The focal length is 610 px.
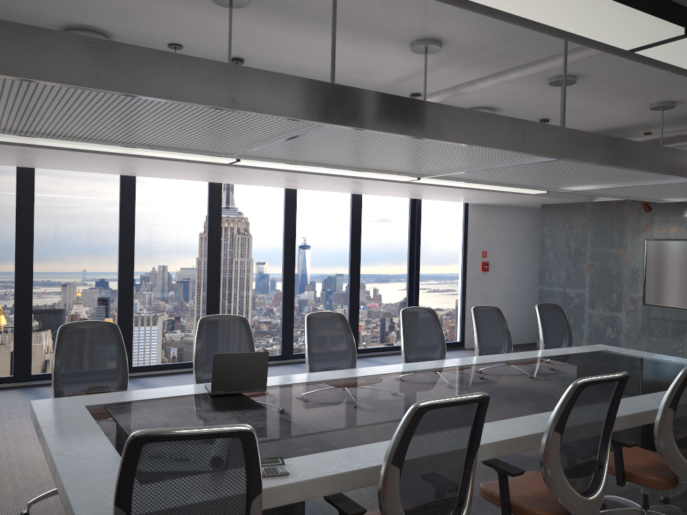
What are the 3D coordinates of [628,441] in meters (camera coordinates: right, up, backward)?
(1.66, -1.07, -3.54)

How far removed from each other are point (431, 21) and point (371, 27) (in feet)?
1.48

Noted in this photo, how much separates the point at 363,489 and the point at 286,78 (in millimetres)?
2988

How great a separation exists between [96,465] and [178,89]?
1.65 m

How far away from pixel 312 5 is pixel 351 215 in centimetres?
549

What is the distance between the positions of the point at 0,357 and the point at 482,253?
7573 millimetres

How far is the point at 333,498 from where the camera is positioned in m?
2.64

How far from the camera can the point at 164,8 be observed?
13.9 ft

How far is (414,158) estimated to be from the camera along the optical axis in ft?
12.9

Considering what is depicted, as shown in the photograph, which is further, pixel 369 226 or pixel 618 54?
pixel 369 226

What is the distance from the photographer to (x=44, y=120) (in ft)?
9.92

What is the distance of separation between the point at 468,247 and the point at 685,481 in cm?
739

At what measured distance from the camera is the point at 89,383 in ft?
13.5

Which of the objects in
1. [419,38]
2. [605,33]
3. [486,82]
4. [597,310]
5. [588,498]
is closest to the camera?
[605,33]

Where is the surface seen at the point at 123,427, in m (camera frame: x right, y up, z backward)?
(-1.16, -0.90, -3.23)

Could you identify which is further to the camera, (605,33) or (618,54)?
(618,54)

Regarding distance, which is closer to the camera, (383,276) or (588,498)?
(588,498)

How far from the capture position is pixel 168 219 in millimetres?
8023

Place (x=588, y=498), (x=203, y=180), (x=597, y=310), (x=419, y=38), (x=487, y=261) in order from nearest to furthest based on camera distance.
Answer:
1. (x=588, y=498)
2. (x=419, y=38)
3. (x=203, y=180)
4. (x=597, y=310)
5. (x=487, y=261)

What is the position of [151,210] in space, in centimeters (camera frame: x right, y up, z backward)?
(-249, 61, -790)

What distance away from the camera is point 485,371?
4.96 metres

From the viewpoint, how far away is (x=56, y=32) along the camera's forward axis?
2.22 m

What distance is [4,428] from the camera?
5562 mm
